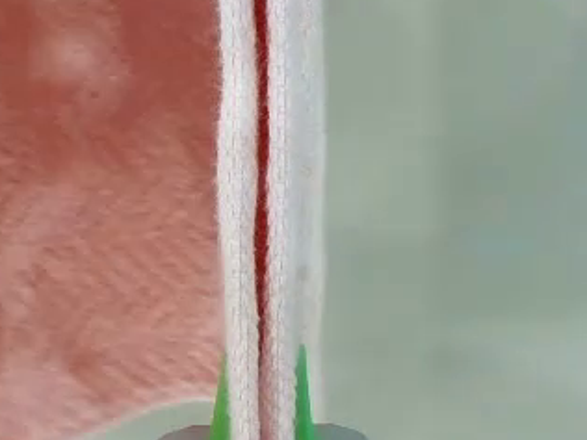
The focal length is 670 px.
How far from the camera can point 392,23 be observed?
0.484 metres

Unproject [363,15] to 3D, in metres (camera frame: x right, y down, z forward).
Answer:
(0.052, -0.151, 0.485)

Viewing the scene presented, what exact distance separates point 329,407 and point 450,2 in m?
0.333

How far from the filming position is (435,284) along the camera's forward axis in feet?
1.687

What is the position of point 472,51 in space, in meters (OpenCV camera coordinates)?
(0.134, -0.125, 0.482)

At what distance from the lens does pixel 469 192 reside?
0.500 meters

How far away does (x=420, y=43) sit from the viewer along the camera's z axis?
1.589ft

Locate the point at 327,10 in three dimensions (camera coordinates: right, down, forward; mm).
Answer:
(26, -156, 487)

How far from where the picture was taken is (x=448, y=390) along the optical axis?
528 millimetres

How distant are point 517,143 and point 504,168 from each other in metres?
0.021

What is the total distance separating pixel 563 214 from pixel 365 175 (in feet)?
0.520

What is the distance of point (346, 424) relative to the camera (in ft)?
1.775

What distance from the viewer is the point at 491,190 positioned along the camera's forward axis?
1.633ft

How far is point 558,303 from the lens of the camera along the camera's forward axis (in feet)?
1.663

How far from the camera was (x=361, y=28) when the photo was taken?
487mm
